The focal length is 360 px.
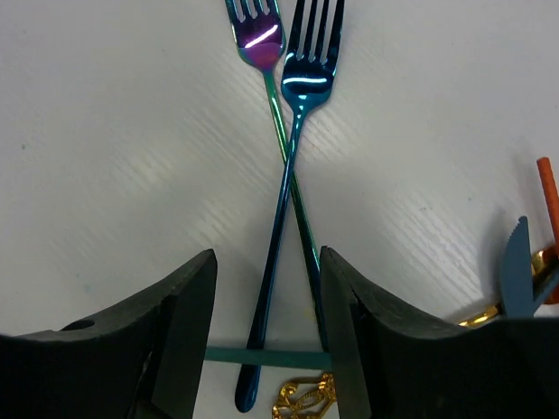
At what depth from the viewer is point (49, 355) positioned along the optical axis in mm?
44

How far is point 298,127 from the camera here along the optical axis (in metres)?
0.171

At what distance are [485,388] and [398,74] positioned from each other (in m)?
0.159

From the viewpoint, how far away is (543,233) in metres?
0.165

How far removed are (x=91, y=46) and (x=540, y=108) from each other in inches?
8.63

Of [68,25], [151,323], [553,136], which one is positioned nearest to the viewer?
[151,323]

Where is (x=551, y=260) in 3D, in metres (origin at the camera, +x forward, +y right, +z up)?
(0.164, 0.127, -0.024)

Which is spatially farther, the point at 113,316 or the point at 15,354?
the point at 113,316

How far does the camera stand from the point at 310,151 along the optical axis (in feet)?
0.569

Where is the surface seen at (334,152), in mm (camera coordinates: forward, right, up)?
(172, 27, 28)

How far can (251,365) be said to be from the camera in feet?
0.605

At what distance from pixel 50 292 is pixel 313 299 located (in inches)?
5.76

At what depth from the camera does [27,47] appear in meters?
0.185

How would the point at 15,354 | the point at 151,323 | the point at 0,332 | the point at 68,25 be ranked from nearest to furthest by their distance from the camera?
the point at 15,354 → the point at 151,323 → the point at 68,25 → the point at 0,332

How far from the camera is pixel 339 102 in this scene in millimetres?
170

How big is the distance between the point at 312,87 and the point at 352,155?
37mm

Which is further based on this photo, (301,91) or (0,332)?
(0,332)

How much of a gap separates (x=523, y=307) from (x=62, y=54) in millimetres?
257

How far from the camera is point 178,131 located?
0.180 meters

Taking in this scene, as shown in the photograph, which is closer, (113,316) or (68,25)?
(113,316)

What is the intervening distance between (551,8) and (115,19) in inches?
8.04

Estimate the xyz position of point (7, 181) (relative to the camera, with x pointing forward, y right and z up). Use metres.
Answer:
(0.194, -0.149, 0.016)

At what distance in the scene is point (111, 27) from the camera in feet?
0.587
